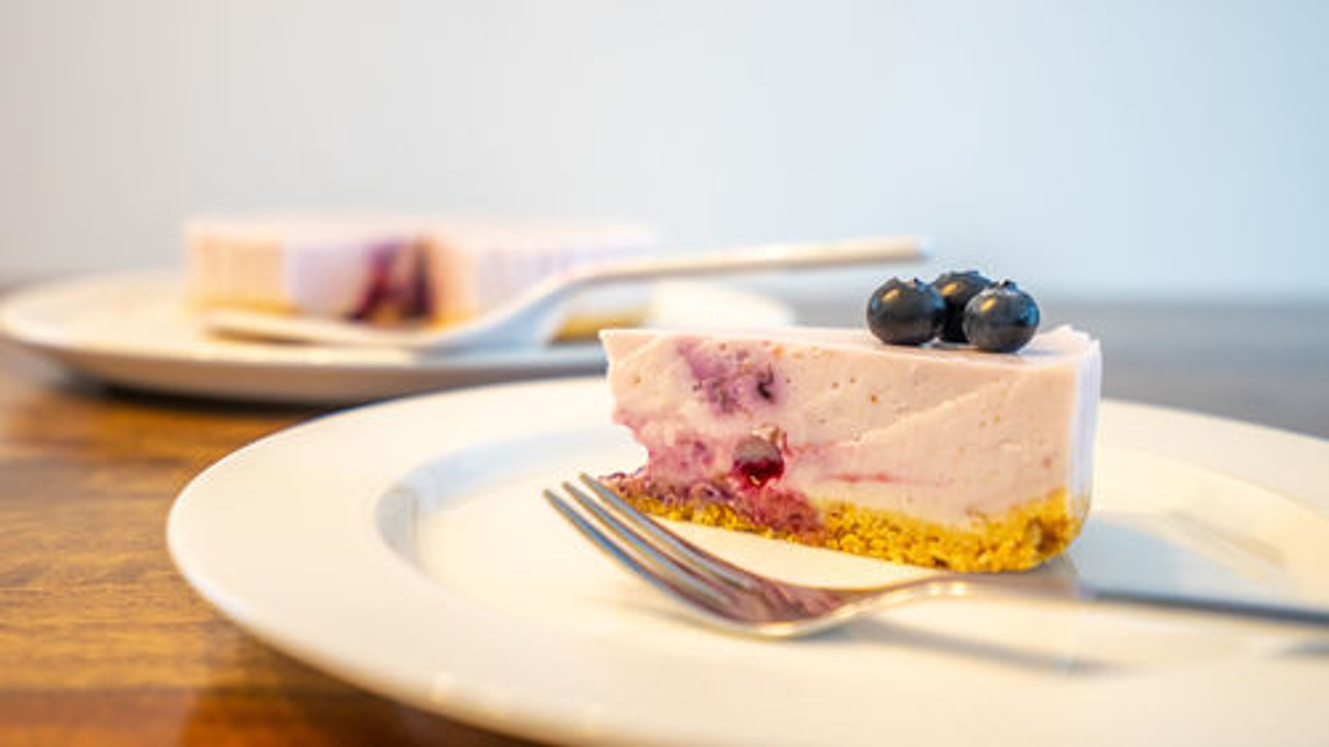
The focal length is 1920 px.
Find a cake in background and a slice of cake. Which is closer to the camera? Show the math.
Cake in background: at (402, 264), depth ≈ 60.0 cm
Slice of cake: at (862, 439), depth ≈ 36.1 cm
Depths: 36.1 < 60.0
Closer: slice of cake
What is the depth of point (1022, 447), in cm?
34.4
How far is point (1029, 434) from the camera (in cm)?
34.2
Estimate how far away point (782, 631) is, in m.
0.29
